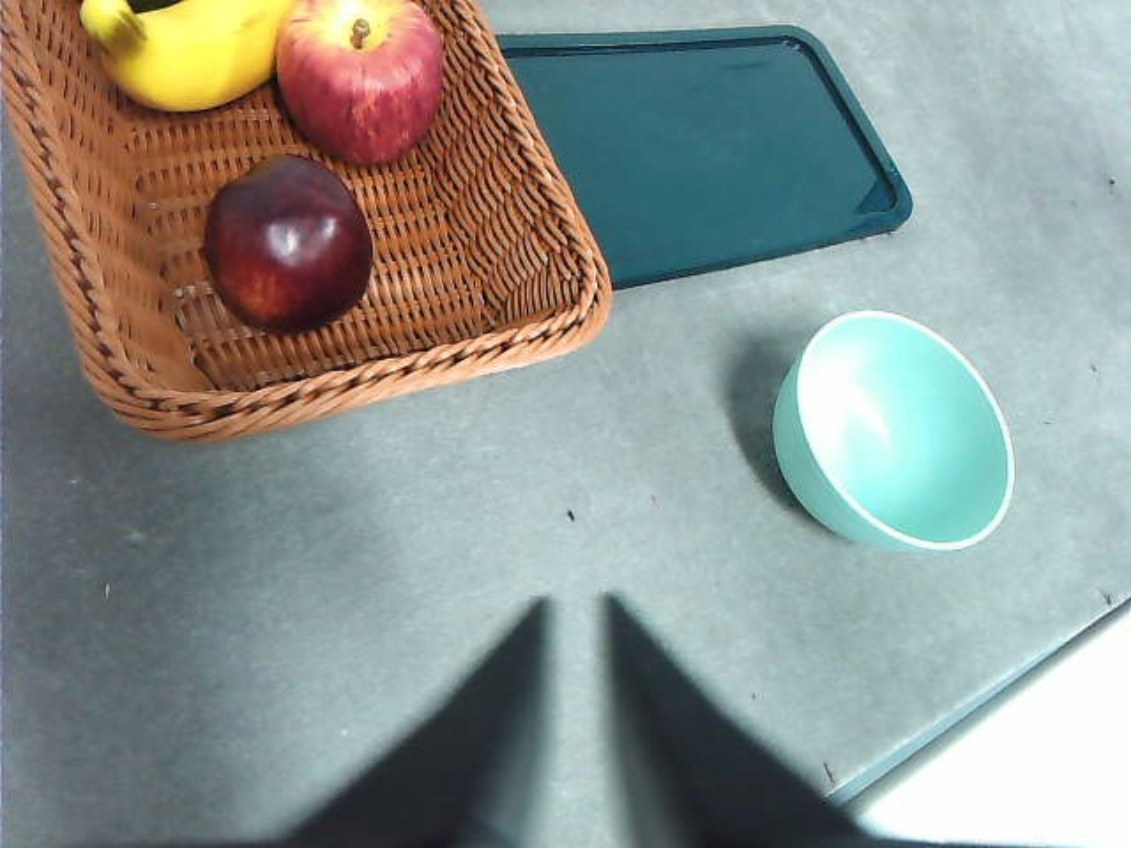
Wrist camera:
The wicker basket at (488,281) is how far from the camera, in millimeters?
377 mm
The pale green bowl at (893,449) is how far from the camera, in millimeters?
438 mm
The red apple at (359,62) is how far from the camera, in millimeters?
323 mm
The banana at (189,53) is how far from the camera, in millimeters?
314 mm
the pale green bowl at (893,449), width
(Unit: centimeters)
12.1 cm
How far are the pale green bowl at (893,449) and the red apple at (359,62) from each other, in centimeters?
32.5 cm
